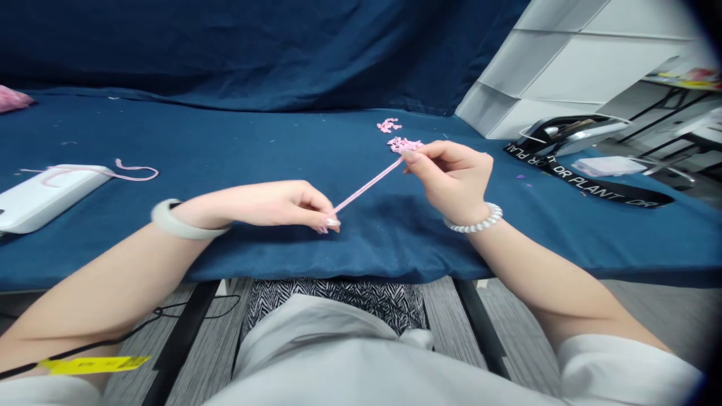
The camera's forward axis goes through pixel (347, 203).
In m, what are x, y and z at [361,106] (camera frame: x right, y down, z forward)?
(0.049, -0.443, 0.613)

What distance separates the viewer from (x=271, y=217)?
6.30 inches

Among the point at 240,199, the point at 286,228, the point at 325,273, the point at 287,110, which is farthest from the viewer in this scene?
the point at 287,110

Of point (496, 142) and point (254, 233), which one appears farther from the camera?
point (496, 142)

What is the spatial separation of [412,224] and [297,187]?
19.2 cm

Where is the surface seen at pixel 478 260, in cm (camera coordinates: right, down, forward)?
(18.2, 10.6, 24.5)

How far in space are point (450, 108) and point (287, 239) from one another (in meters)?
0.742

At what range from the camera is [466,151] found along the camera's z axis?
0.510 feet

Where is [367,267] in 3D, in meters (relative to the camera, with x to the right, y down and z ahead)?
(0.026, 0.109, 0.224)

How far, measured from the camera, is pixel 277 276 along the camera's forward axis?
0.703 feet

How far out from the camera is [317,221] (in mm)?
183

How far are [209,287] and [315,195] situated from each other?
322mm

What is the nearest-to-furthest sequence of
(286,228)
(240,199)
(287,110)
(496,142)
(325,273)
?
(240,199) < (325,273) < (286,228) < (496,142) < (287,110)

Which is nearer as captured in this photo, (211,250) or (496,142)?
(211,250)

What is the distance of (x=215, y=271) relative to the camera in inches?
8.28

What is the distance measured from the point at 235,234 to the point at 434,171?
256 mm

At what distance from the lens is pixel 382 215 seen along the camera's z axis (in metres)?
0.282

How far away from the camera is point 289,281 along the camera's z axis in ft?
1.292

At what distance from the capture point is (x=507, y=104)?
44.4cm

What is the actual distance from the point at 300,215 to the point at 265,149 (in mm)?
306

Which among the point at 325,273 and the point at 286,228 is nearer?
the point at 325,273

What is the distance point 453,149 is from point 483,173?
0.132ft

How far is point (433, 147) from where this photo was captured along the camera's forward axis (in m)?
0.161
